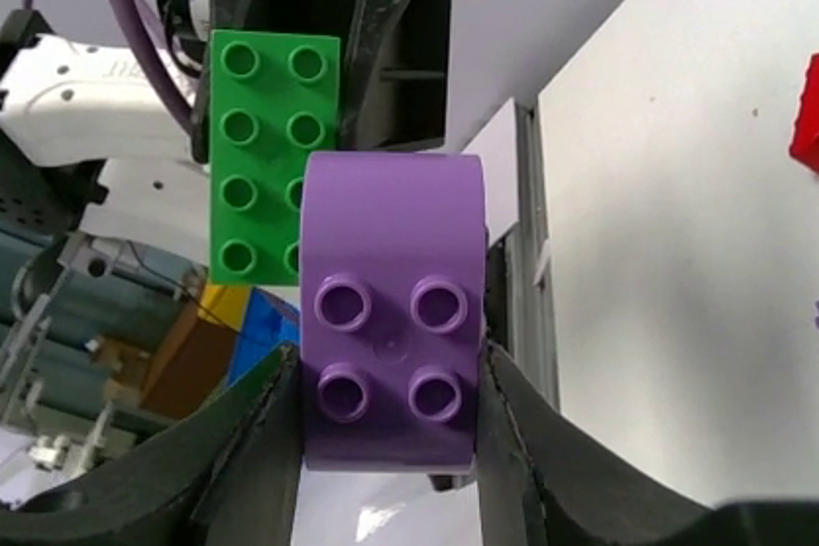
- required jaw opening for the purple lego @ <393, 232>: 3 cm
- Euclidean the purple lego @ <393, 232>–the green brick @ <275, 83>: 8 cm
